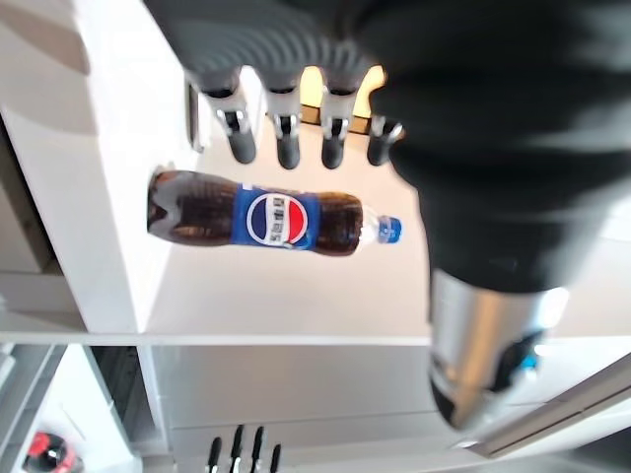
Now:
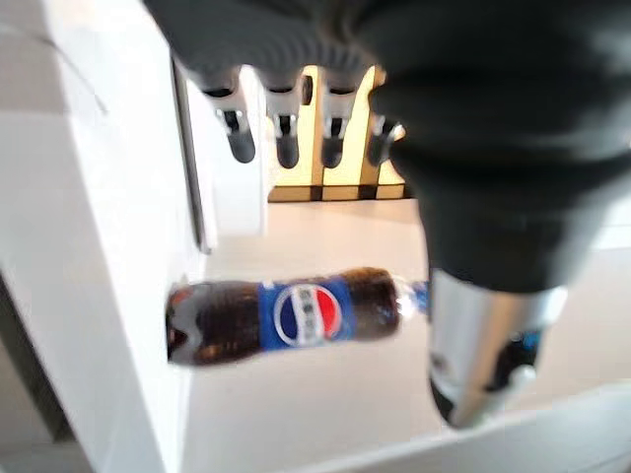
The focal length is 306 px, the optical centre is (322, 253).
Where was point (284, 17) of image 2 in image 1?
on the gripper
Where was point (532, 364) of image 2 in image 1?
on the gripper
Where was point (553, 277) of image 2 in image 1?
on the gripper
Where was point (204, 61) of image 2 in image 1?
on the gripper
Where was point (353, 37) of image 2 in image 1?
on the gripper
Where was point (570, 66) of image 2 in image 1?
on the gripper
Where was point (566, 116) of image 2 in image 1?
on the gripper
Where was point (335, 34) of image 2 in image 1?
on the gripper
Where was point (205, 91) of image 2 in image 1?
on the gripper
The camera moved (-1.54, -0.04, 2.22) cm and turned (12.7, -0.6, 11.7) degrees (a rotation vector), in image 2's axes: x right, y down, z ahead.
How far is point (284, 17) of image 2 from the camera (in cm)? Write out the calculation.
Match in image 1: it moves with the camera, so can't triangulate
Depth by eye ≈ 6.5 cm
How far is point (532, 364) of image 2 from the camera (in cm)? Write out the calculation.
Match in image 1: it moves with the camera, so can't triangulate
Depth by eye ≈ 8.3 cm
